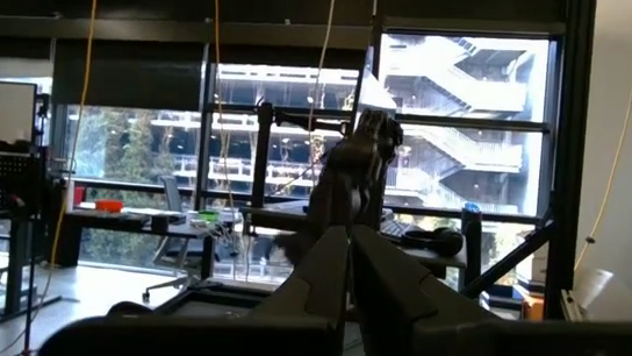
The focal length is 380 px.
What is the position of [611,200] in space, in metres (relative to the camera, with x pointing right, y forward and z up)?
(2.271, 2.891, -0.175)

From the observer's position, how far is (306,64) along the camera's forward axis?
3203 mm

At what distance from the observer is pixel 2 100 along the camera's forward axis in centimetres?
256.4

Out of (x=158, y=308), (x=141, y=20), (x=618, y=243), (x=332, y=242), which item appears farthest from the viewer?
(x=141, y=20)

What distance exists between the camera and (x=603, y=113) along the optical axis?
9.506 feet

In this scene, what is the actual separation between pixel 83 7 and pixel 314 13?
2047mm

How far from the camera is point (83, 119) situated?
11.099 ft

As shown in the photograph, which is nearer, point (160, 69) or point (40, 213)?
point (40, 213)

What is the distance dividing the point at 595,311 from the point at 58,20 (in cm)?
503.6

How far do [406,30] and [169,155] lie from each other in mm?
2344

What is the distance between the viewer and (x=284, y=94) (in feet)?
10.618

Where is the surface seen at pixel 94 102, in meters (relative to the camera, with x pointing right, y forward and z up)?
(-1.994, 3.333, 0.674)

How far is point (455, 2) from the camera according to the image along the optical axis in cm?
311.4

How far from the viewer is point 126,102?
10.864ft

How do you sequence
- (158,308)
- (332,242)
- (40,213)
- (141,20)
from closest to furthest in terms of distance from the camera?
(332,242), (158,308), (40,213), (141,20)

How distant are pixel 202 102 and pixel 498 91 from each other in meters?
2.549

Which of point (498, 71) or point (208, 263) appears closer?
point (208, 263)

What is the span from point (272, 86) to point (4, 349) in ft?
8.258

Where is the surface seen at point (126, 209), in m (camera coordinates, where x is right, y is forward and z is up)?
(-1.253, 2.456, -0.212)

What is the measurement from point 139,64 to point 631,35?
3962 mm

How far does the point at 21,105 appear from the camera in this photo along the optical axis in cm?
254.5

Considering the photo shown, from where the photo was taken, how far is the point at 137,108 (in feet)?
10.900
